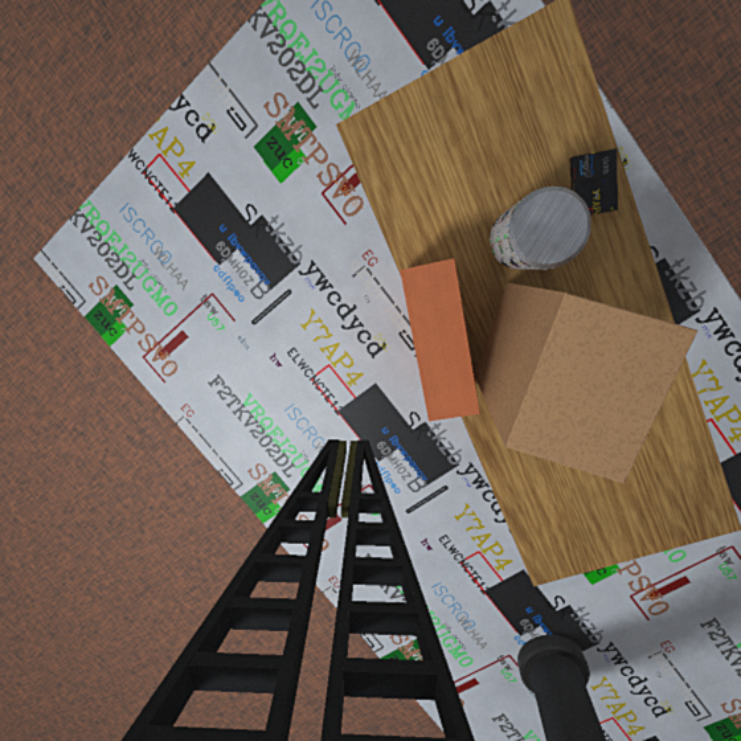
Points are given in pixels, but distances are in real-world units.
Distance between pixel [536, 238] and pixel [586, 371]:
13.1 cm
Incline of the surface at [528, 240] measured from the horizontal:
0 deg
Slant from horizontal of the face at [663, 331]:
0 deg
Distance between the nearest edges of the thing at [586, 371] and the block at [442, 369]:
0.7 cm
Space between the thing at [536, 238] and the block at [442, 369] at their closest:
4.6 cm
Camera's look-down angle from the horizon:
75 deg
